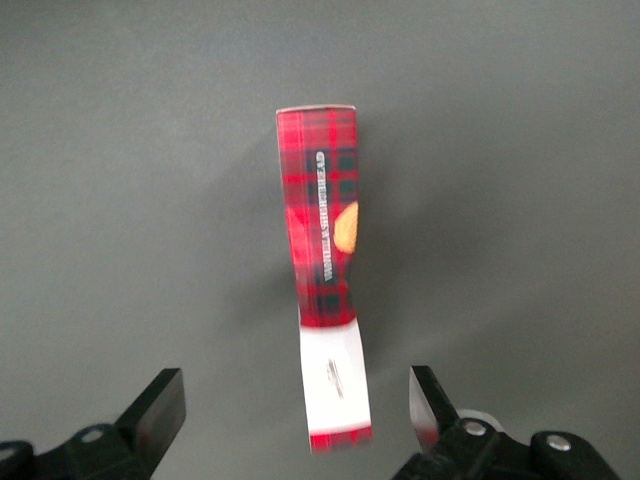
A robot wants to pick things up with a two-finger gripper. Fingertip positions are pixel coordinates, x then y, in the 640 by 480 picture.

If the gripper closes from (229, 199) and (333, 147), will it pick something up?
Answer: No

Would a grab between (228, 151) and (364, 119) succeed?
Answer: No

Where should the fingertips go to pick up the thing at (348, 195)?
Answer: [[278, 285], [361, 276]]

